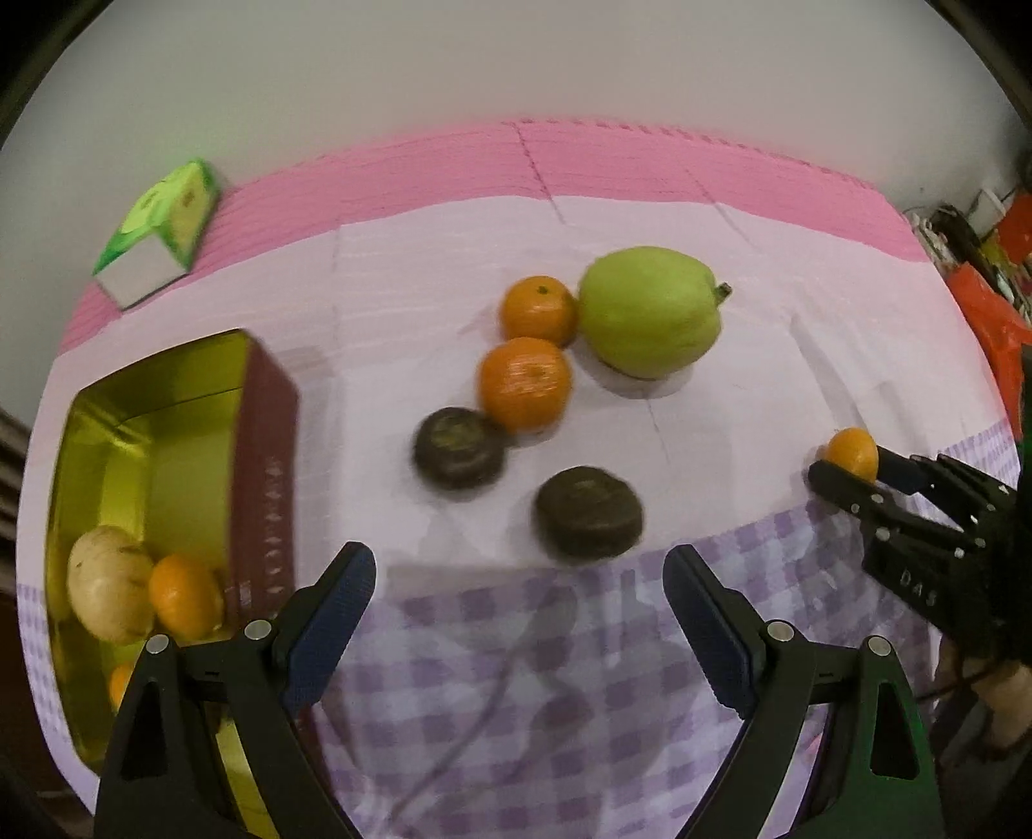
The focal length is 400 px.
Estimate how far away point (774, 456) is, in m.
0.177
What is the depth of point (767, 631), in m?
0.066
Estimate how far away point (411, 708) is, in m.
0.130
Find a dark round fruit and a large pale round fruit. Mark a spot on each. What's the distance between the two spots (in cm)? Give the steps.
Dark round fruit: at (589, 514), depth ≈ 13.6 cm
Large pale round fruit: at (646, 304), depth ≈ 14.1 cm
Gap across the image ≈ 8.2 cm
Depth gap = 14.1 - 13.6 = 0.5 cm
Straight-line distance = √(gap across the image² + depth gap²) = √(8.2² + 0.5²) = 8.2 cm
